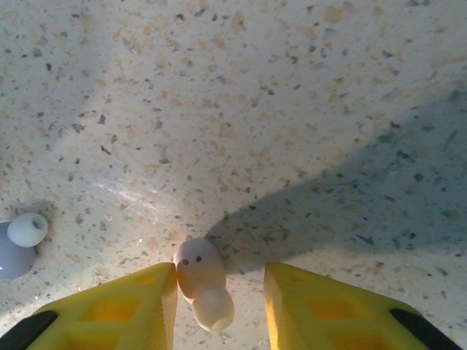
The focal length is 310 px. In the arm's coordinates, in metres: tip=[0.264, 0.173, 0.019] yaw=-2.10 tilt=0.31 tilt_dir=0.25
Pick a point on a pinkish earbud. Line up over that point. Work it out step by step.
Pinkish earbud: at (197, 265)
Where the gripper would land: (220, 278)
Gap right in the picture ~ -0.008 m
Gap up in the picture ~ 0.004 m
Picture right, in the arm's axes = (cos(yaw), sin(yaw)) = (cos(-2.10), sin(-2.10)) = (-0.505, -0.863)
Picture up, in the arm's axes = (-sin(yaw), cos(yaw)) = (0.863, -0.505)
Move = gap right * picture right + gap up * picture up = -0.008 * (-0.505, -0.863) + 0.004 * (0.863, -0.505) = (0.007, 0.005) m
Target = tip + move = (0.264, 0.173) + (0.007, 0.005) = (0.271, 0.178) m
Length of the move = sqrt(0.007**2 + 0.005**2) = 0.009 m
Lined up to begin with (within 0.02 m)? 0.009 < 0.02, so yes
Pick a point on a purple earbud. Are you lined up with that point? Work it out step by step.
Purple earbud: at (5, 256)
Where the gripper would land: (220, 278)
Gap right in the picture ~ -0.078 m
Gap up in the picture ~ -0.002 m
Picture right, in the arm's axes = (cos(yaw), sin(yaw)) = (cos(-2.10), sin(-2.10)) = (-0.505, -0.863)
Picture up, in the arm's axes = (-sin(yaw), cos(yaw)) = (0.863, -0.505)
Move = gap right * picture right + gap up * picture up = -0.078 * (-0.505, -0.863) + (-0.002) * (0.863, -0.505) = (0.038, 0.068) m
Target = tip + move = (0.264, 0.173) + (0.038, 0.068) = (0.302, 0.241) m
Length of the move = sqrt(0.038**2 + 0.068**2) = 0.078 m
Lined up (within 0.02 m)? 0.078 >= 0.02, so no
